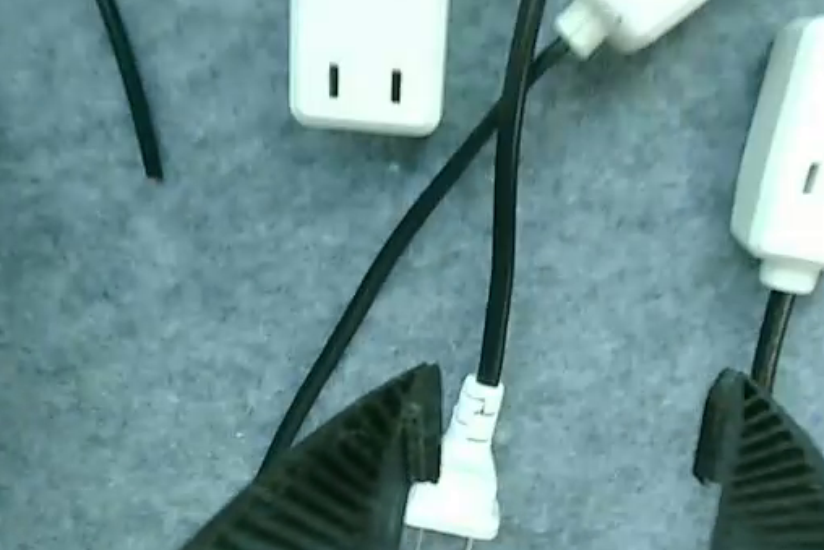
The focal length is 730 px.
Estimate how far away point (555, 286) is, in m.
0.170
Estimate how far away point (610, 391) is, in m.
0.175
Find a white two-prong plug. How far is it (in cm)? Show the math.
Position in the image: (456, 476)
Edges: (449, 533), (479, 383)
Size in pixels = sqrt((479 - 449)**2 + (533 - 383)**2) = 153 px
Real size ~ 3.6 cm
Distance from the camera = focal length * real size / size in pixels = 730 * 3.6 / 153 = 17.2 cm
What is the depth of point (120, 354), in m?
0.176
